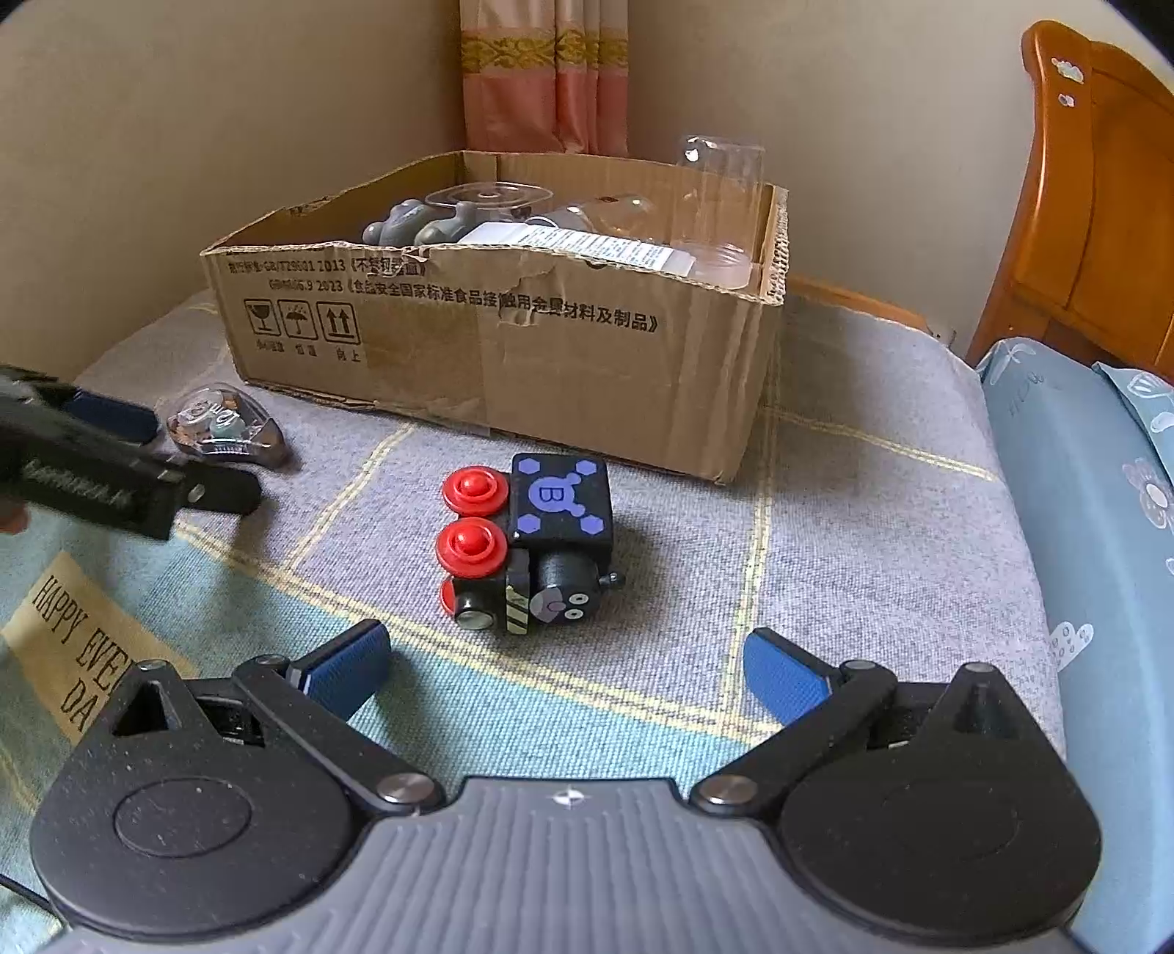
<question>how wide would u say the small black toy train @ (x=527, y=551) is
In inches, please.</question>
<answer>1.9 in</answer>
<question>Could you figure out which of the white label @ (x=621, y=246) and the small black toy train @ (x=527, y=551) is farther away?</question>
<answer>The white label</answer>
